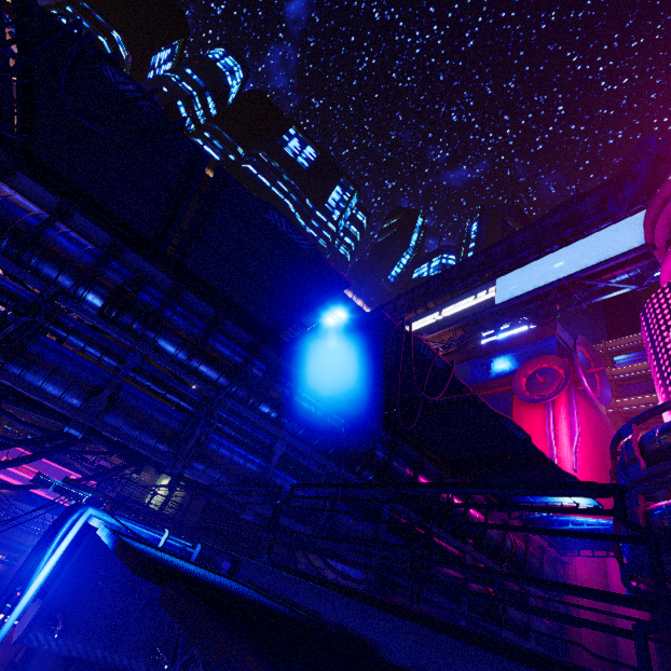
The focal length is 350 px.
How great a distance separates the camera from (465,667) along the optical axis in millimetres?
2498

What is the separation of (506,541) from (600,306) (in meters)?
62.5

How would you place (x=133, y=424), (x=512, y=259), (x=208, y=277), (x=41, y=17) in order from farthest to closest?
(x=512, y=259) > (x=208, y=277) > (x=133, y=424) > (x=41, y=17)

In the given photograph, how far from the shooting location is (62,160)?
8.89m

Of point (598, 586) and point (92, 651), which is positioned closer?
point (92, 651)

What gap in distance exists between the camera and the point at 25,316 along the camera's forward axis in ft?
29.9

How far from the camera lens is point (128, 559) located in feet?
8.14

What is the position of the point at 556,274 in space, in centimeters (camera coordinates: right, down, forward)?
(1919, -530, 3030)

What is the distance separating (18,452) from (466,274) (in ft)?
155

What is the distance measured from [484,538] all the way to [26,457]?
1718 centimetres

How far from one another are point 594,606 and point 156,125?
92.6ft

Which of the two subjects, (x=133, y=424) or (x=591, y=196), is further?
(x=591, y=196)

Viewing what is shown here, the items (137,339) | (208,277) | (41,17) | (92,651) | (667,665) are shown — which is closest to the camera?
(41,17)

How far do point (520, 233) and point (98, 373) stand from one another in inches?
1474

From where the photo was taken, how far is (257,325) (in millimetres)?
11453

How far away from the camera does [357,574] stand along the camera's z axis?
2627 centimetres

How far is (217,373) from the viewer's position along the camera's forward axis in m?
11.0

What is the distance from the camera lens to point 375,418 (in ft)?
43.4

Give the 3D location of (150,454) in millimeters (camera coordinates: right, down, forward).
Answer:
(-4747, 3057, 8776)

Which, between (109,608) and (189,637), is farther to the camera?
(109,608)

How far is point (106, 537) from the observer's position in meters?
3.54

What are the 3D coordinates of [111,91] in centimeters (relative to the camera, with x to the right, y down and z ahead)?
(-455, -496, 700)

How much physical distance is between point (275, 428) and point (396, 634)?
8464mm
